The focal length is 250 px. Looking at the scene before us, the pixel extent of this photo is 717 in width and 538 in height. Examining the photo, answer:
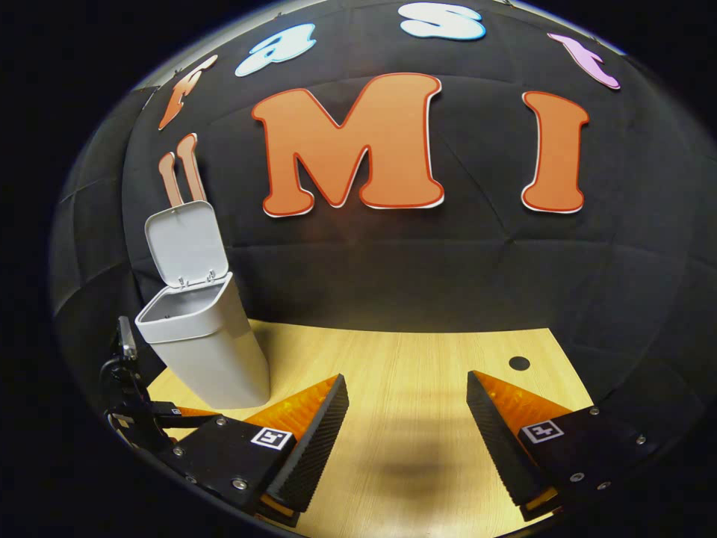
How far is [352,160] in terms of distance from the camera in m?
0.39

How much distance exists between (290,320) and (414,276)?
406 millimetres

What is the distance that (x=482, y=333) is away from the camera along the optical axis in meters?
0.58

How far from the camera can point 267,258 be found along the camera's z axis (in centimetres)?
56.2

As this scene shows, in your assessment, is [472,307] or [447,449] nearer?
[447,449]

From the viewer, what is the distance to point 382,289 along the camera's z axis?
0.55 metres

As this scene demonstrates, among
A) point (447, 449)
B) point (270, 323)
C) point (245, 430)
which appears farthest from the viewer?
point (270, 323)

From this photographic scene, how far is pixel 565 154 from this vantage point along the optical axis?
10.96 inches

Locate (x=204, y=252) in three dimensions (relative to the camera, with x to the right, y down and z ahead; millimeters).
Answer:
(-341, -41, 447)

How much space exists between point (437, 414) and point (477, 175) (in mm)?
529

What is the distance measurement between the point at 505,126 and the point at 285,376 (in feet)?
2.57

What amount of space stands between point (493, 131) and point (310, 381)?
71.3 cm

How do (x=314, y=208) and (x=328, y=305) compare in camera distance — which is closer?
(x=314, y=208)

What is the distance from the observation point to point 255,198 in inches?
18.61

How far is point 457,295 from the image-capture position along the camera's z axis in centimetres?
52.1

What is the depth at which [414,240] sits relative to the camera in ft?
1.52

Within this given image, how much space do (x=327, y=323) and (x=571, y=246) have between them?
0.67 meters

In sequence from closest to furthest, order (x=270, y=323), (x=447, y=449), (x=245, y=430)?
(x=245, y=430) → (x=447, y=449) → (x=270, y=323)

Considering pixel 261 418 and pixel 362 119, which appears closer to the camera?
pixel 261 418

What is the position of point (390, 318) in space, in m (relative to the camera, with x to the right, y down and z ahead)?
(0.082, 0.146, 0.604)

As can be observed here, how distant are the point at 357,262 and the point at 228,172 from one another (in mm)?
383

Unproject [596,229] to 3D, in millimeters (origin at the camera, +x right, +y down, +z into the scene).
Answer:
(523, -111, 331)

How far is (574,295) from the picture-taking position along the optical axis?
0.44 metres
